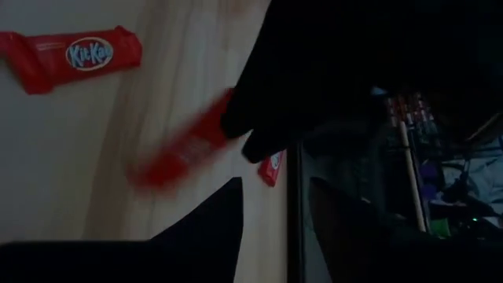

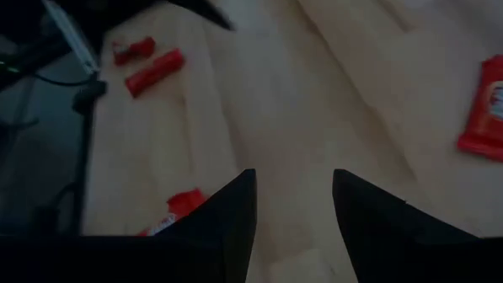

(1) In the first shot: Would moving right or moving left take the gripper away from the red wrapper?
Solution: right
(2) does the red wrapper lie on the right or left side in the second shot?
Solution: right
